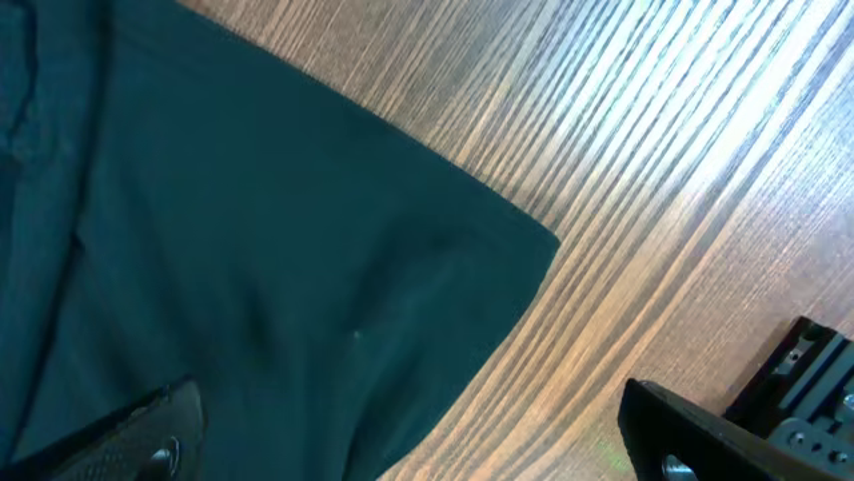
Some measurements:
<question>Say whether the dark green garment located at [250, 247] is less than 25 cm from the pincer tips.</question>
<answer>yes</answer>
